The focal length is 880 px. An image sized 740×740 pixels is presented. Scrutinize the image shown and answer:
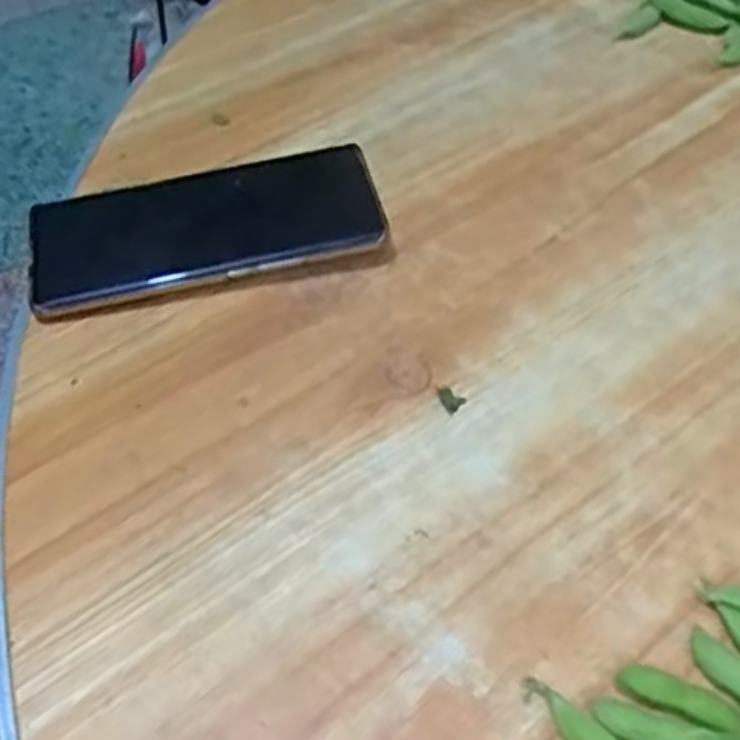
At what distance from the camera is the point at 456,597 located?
30.9 cm

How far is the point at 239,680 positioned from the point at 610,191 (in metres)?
0.299

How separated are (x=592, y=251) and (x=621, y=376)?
2.99 inches

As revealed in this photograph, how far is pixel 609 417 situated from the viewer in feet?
1.173

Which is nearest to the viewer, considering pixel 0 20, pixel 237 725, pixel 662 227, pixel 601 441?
pixel 237 725

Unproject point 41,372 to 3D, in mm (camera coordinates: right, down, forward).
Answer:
(-140, 1, 377)

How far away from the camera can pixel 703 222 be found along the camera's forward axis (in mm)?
430

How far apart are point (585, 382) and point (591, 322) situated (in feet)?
0.114

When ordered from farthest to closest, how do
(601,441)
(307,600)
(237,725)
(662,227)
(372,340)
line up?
1. (662,227)
2. (372,340)
3. (601,441)
4. (307,600)
5. (237,725)

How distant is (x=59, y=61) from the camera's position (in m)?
1.543

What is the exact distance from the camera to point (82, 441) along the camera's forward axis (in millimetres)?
356

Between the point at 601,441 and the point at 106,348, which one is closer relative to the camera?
the point at 601,441

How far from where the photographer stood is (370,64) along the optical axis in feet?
1.705

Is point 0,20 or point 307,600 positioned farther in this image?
point 0,20

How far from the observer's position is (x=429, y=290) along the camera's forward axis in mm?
404

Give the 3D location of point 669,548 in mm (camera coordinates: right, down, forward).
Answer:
(109, 65, 319)

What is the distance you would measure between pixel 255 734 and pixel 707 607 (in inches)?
6.28

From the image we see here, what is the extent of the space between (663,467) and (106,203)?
0.282 meters

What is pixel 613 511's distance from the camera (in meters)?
0.330

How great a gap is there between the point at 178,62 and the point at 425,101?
145mm

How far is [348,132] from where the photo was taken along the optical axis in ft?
1.574

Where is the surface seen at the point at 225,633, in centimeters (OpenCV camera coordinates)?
(-5.0, 9.1, 30.3)
